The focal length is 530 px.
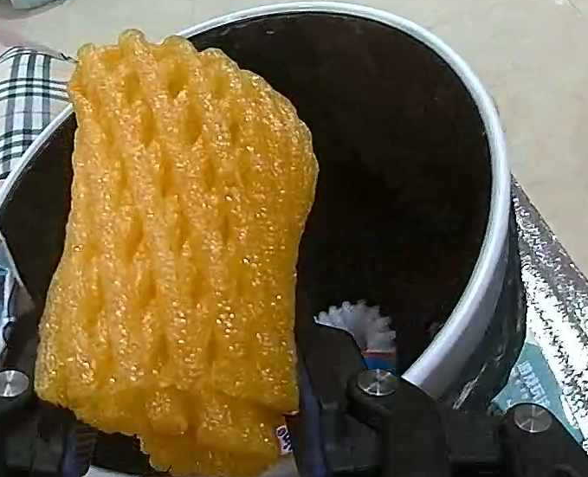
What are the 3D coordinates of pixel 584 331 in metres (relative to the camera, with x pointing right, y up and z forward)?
(0.240, -0.084, 0.389)

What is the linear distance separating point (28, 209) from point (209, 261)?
0.176 meters

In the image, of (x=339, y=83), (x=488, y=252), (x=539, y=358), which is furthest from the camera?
(x=539, y=358)

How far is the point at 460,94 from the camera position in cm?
16.6

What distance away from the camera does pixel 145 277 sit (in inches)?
2.65

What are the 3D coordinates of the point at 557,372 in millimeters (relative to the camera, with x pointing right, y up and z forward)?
(210, -111, 377)

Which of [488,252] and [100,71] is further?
[488,252]

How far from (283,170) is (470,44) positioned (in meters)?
0.902

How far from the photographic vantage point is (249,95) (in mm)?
87

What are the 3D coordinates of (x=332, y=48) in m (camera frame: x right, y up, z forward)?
(0.018, 0.079, 0.216)

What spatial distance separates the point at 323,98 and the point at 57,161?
0.418ft

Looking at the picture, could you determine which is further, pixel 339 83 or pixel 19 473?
pixel 339 83

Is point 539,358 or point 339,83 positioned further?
point 539,358

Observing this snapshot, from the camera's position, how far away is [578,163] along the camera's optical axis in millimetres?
681

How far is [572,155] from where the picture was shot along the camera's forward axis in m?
0.689

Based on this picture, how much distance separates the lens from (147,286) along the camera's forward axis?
67mm

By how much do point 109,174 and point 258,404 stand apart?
0.039 meters

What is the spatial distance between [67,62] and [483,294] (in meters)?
0.373

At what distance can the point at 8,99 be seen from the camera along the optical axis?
0.315 metres

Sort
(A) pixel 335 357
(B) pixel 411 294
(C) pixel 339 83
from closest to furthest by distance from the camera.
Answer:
1. (A) pixel 335 357
2. (C) pixel 339 83
3. (B) pixel 411 294

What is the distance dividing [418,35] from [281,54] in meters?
0.076

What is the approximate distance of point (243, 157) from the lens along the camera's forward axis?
8.1cm

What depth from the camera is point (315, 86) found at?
0.239 meters
